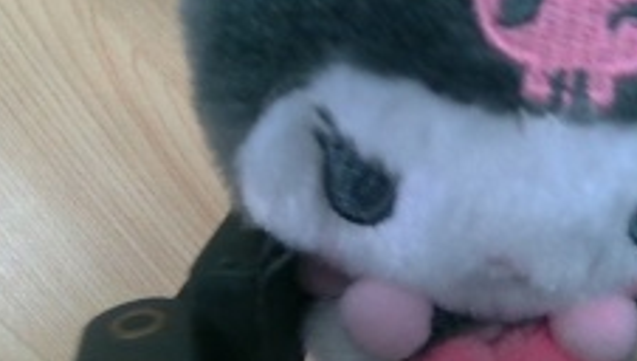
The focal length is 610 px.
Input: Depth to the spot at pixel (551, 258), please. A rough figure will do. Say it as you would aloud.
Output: six centimetres
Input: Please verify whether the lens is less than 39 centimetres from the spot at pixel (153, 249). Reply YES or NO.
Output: YES
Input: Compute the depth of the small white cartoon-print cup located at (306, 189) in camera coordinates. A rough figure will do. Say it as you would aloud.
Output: not found
